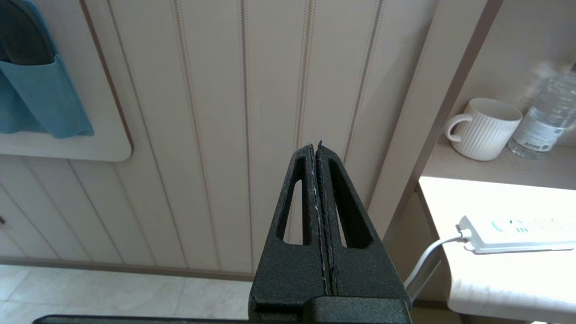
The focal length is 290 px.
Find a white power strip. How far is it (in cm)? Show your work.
Location: (513, 234)
Endpoints: (517, 217), (517, 251)
Apparent span = 251 - 217 = 34 px
Actual span ≈ 5.2 cm
Depth = focal length × actual span / apparent span = 290 × 5.2 / 34 = 44.4 cm
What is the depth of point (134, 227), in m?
0.849
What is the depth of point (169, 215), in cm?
81.5
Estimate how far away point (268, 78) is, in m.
0.562
